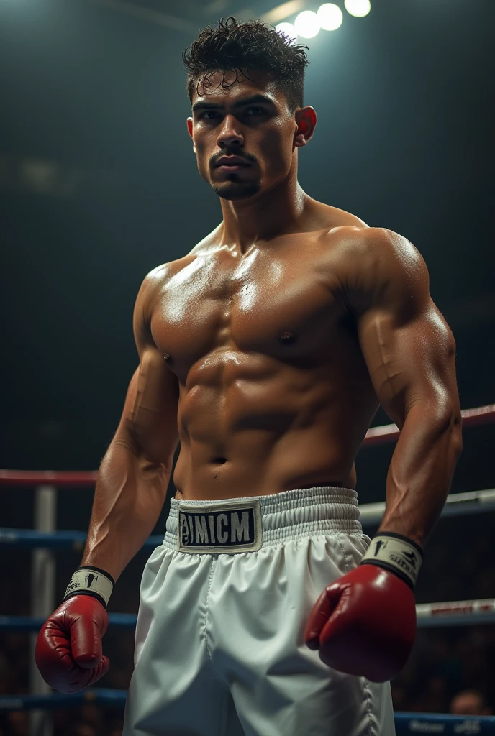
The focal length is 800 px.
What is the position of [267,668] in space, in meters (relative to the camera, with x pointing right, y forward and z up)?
(0.03, 1.13, -0.42)

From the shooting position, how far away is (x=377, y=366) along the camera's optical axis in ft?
4.00

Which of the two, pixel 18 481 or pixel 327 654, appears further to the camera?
pixel 18 481

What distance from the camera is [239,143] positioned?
135cm

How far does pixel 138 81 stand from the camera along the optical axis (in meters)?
5.06

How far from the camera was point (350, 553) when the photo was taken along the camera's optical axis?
1.23 meters

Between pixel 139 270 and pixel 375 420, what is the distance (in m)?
2.20

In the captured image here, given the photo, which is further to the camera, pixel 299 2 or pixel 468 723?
pixel 299 2

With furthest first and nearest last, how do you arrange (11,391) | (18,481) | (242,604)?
(11,391), (18,481), (242,604)

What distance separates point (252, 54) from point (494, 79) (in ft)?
13.5

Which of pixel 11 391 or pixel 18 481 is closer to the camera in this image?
pixel 18 481

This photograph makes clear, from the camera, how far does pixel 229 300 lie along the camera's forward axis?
4.58ft

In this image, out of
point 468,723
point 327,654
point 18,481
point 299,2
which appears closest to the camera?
point 327,654

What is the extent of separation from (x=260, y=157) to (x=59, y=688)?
0.93 m

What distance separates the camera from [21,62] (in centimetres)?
472

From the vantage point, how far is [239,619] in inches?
47.2

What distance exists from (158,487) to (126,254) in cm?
439

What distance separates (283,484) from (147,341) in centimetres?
46

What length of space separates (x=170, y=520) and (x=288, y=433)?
0.92 feet

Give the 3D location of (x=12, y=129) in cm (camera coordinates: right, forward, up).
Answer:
(-148, 505, 150)

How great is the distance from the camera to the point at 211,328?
1.39m

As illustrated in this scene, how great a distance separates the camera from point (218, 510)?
1279 millimetres

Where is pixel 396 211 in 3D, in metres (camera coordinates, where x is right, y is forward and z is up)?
(1.07, 5.75, 1.12)
